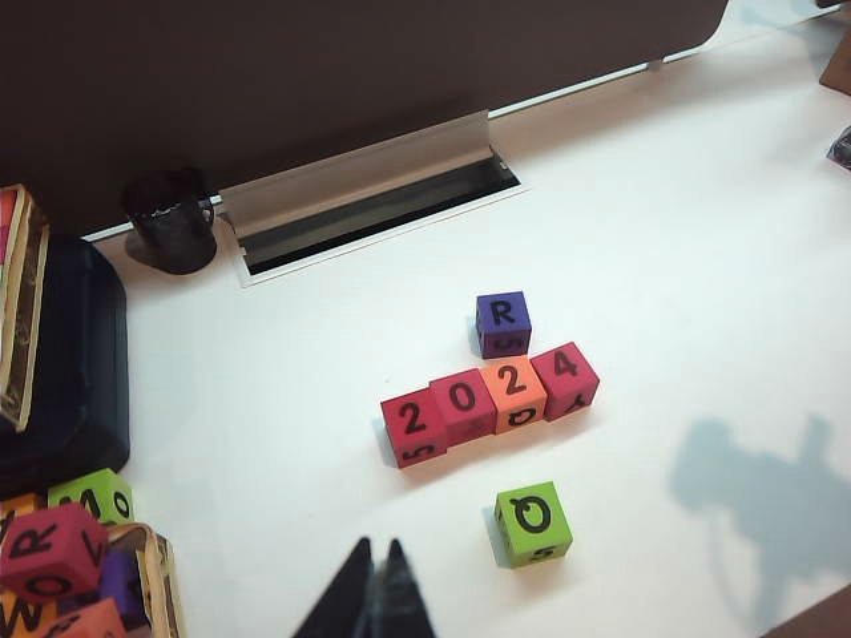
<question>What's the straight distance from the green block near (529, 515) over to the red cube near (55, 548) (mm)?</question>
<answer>~363 millimetres</answer>
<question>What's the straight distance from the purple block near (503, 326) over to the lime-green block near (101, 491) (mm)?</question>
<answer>~397 millimetres</answer>
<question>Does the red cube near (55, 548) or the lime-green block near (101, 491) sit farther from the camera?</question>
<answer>The lime-green block</answer>
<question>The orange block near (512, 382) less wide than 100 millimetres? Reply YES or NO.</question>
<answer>YES</answer>
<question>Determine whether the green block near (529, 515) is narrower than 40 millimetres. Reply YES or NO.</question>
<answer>NO</answer>
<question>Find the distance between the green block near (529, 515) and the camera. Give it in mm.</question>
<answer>~504 millimetres</answer>
